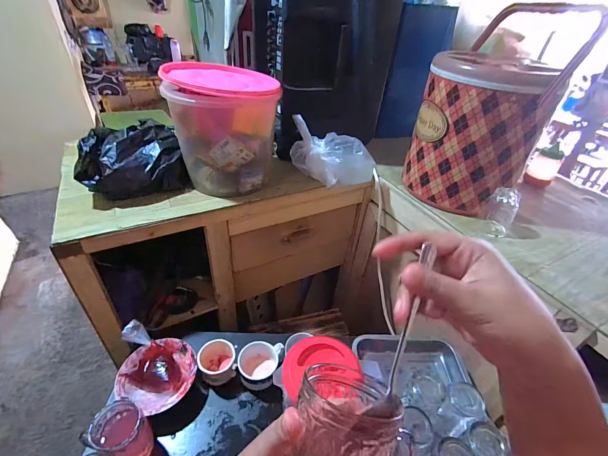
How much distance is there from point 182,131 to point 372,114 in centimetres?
52.7

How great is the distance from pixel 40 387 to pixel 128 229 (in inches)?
53.13

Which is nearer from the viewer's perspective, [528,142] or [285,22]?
[528,142]

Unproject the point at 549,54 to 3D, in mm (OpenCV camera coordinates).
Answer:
(914, -647, 1132)

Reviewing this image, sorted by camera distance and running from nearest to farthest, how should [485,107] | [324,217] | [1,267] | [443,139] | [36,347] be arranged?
[485,107]
[443,139]
[324,217]
[36,347]
[1,267]

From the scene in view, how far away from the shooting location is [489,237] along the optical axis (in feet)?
2.23

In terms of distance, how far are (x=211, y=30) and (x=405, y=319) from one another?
5.099 ft

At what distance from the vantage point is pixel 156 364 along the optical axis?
0.65 m

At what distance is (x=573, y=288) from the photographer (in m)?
0.58

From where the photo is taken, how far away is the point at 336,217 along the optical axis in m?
1.01

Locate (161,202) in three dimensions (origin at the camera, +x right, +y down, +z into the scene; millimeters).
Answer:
(-334, -59, 710)

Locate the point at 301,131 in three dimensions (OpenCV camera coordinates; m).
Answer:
(-0.006, -0.251, 0.788)

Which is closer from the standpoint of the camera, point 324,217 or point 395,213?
point 395,213

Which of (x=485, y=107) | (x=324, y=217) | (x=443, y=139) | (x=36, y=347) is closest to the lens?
(x=485, y=107)

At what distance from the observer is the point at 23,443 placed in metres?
1.20

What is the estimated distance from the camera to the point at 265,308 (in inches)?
43.98

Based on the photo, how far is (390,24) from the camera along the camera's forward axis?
0.78 meters

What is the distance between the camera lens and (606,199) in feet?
2.88

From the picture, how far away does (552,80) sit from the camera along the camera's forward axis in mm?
560

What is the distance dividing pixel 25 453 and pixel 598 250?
1997 mm

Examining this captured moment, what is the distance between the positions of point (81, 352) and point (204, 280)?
1.06 metres

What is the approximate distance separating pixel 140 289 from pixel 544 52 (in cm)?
157.6

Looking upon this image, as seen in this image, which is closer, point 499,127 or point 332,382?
point 332,382
